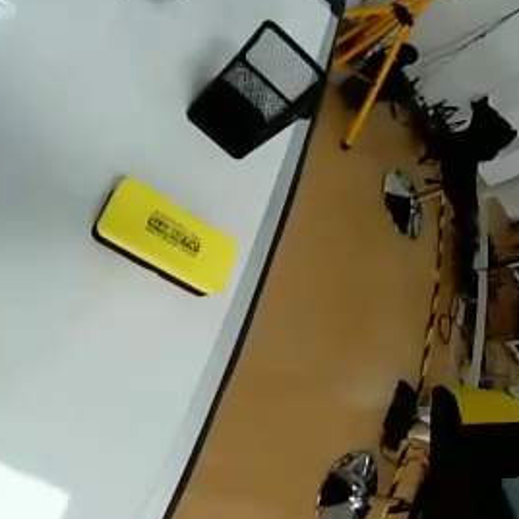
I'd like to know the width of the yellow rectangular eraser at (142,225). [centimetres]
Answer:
roughly 5.1 centimetres
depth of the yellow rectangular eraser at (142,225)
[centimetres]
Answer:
roughly 30.0 centimetres
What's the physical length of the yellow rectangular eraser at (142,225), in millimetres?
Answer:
roughly 109 millimetres
